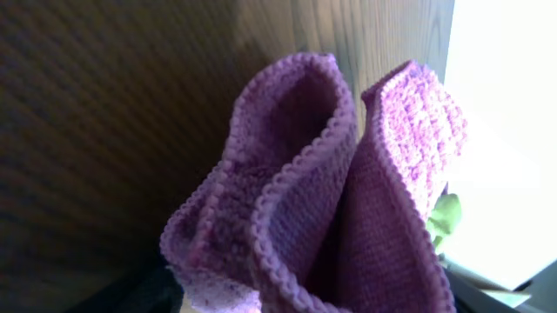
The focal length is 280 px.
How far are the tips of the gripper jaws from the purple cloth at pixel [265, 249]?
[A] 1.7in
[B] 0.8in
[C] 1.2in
[A] 1.7in
